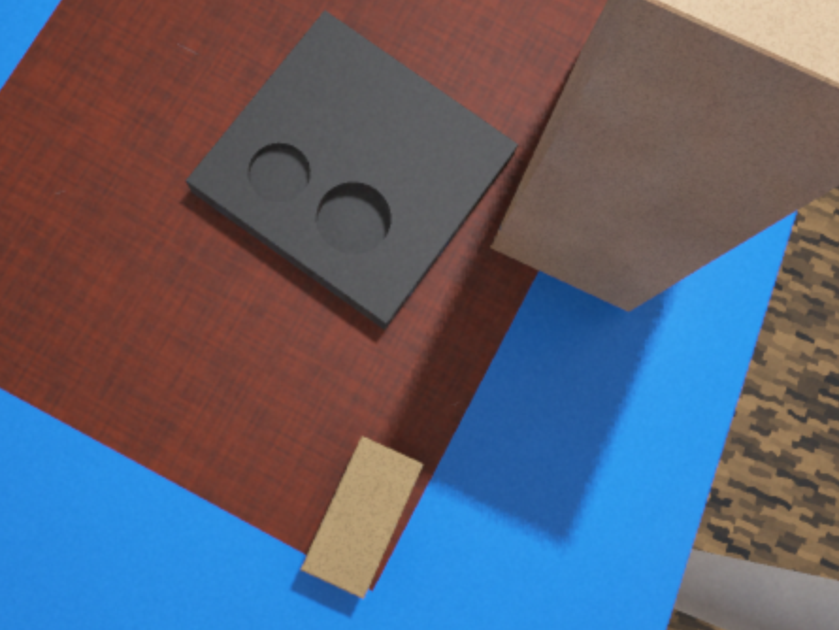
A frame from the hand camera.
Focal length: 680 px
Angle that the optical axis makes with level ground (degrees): 75 deg
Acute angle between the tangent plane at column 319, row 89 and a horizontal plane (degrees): 0 deg
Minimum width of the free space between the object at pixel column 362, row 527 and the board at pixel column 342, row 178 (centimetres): 6.1 centimetres
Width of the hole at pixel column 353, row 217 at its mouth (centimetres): 4.1 centimetres
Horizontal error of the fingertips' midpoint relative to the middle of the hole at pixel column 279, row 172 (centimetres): 19.7 centimetres
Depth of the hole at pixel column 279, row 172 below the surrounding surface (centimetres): 0.7 centimetres
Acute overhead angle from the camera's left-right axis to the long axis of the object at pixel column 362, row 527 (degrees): 66 deg
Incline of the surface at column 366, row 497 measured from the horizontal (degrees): 0 deg
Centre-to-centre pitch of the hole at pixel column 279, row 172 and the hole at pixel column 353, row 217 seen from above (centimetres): 4.8 centimetres
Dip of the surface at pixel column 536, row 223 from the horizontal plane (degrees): 90 deg
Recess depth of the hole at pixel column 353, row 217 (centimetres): 1.1 centimetres
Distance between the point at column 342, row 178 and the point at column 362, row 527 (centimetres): 18.8 centimetres
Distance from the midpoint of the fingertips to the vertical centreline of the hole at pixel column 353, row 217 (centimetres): 16.6 centimetres
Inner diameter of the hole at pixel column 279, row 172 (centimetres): 3.4 centimetres
